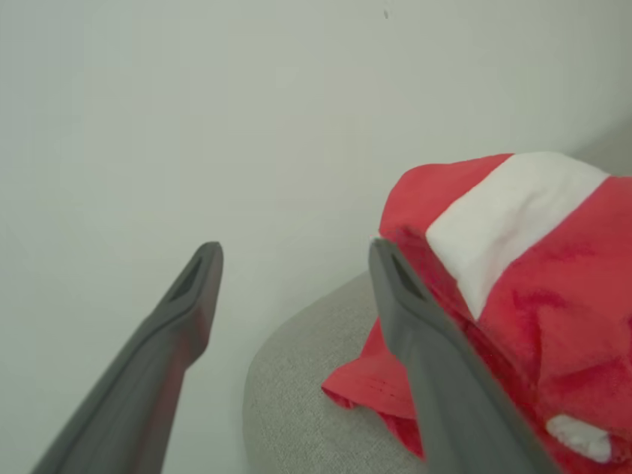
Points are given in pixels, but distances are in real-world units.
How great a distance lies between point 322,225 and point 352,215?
0.041 meters

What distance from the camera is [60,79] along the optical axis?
0.277m

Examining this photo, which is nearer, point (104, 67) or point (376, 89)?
point (104, 67)

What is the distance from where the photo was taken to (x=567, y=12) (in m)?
0.473

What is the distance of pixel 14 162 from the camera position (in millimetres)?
283

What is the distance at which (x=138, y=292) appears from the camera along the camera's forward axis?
0.374 meters

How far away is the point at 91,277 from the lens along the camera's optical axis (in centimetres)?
34.6

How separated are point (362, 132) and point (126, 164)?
246 mm

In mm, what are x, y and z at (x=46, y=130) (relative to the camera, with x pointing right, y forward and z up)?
(-223, 285, 89)

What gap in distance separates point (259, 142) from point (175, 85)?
0.309 feet

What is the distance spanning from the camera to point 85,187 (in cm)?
31.5

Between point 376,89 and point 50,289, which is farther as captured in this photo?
point 376,89

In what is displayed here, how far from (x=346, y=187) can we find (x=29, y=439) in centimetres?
45.9

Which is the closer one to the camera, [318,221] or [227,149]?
[227,149]

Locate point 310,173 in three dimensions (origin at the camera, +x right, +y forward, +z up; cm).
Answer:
(-0.7, 41.0, 6.9)

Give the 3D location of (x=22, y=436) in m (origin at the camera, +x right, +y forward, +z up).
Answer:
(-0.326, 0.374, -0.224)

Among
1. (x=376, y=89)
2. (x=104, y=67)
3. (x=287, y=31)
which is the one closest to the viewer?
(x=104, y=67)

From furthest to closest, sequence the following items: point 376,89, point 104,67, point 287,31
point 376,89, point 287,31, point 104,67

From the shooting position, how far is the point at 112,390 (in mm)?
63

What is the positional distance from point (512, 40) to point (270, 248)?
0.367 meters

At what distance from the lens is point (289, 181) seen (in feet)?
1.323

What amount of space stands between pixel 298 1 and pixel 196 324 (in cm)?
34.5

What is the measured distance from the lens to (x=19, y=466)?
1.268ft
